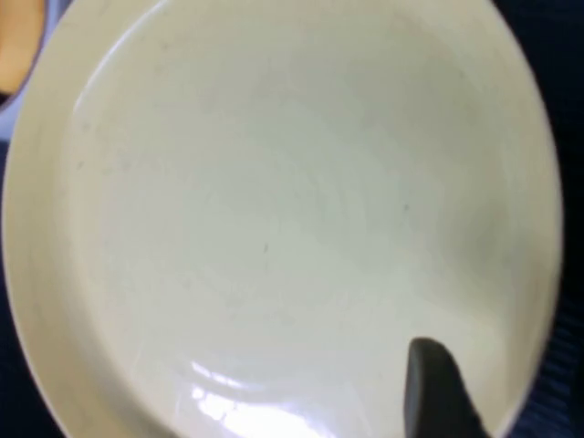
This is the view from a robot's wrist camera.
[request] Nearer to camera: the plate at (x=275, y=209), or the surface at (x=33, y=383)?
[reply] plate at (x=275, y=209)
